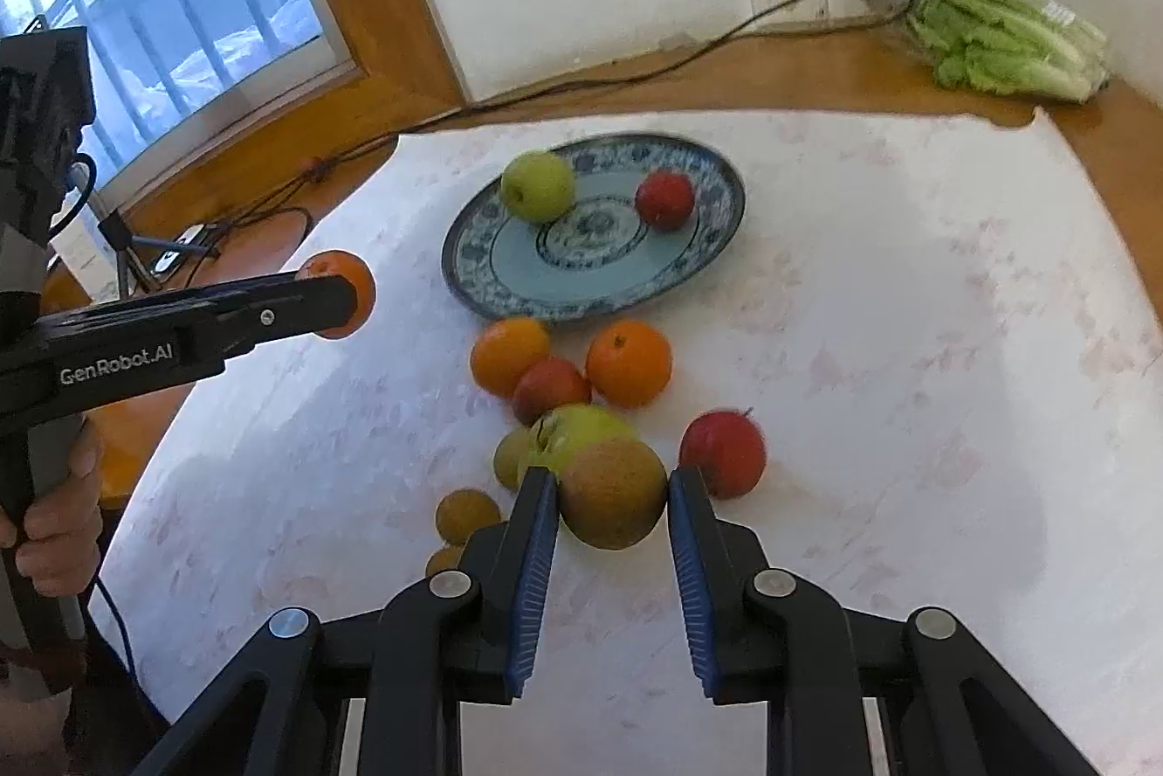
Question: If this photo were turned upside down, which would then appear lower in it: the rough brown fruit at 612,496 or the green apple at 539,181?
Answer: the green apple

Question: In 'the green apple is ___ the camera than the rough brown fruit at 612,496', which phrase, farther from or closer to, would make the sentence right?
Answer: farther from

